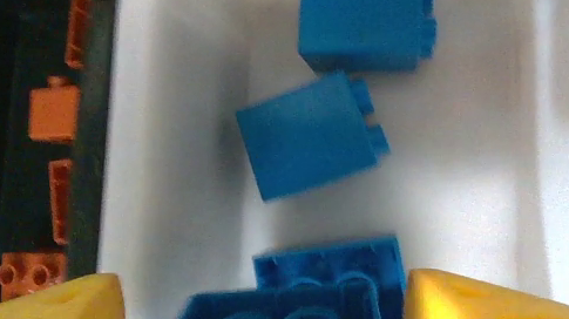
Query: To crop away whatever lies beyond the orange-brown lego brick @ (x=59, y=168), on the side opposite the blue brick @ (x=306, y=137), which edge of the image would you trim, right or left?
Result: left
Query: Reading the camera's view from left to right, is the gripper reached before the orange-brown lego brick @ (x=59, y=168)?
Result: no
